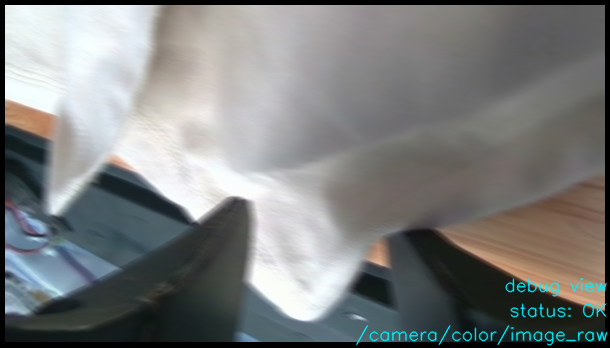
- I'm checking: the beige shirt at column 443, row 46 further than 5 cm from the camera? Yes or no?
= yes
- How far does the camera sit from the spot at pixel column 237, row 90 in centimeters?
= 13.2
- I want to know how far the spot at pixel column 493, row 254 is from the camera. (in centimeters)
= 13.9
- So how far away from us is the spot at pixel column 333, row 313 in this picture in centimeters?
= 23.2
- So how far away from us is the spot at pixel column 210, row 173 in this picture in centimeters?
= 16.2
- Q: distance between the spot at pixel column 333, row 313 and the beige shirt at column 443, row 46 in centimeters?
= 16.5
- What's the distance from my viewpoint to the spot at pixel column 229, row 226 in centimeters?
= 12.2
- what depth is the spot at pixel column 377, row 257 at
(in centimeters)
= 17.6
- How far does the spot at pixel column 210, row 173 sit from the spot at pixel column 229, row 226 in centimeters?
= 4.3
